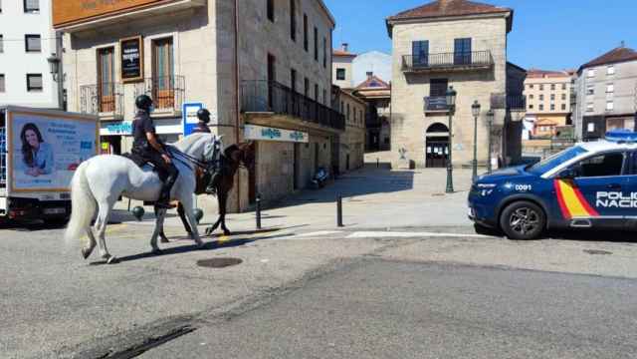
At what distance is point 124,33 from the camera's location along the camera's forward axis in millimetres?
17641

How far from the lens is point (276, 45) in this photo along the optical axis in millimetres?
20438

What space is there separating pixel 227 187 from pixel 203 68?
6801 mm

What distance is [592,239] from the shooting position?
9273 millimetres

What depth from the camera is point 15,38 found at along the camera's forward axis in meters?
39.1

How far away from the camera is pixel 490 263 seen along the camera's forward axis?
24.0 feet

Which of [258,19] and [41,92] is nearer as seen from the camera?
[258,19]

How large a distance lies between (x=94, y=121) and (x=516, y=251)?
11.8 meters

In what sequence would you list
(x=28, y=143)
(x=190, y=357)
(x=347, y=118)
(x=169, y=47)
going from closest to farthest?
(x=190, y=357)
(x=28, y=143)
(x=169, y=47)
(x=347, y=118)

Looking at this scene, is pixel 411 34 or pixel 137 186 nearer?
pixel 137 186

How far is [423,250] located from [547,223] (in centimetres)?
266

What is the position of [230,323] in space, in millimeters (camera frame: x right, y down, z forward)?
(-867, 1416, 4730)

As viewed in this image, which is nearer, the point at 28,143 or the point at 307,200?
the point at 28,143

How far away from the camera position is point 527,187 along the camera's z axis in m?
9.07

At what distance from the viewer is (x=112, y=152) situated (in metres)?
18.6

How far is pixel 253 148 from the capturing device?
10672mm

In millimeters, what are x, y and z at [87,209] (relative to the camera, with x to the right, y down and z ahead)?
(-3525, 462, 7316)

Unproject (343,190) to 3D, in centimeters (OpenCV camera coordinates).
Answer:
(132, 59, 2492)

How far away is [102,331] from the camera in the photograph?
449 centimetres

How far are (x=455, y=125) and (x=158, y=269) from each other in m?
37.6

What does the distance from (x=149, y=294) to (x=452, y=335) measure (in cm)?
351

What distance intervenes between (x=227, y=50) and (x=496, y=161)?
27.4m

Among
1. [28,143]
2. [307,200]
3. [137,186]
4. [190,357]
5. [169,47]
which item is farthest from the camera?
[307,200]
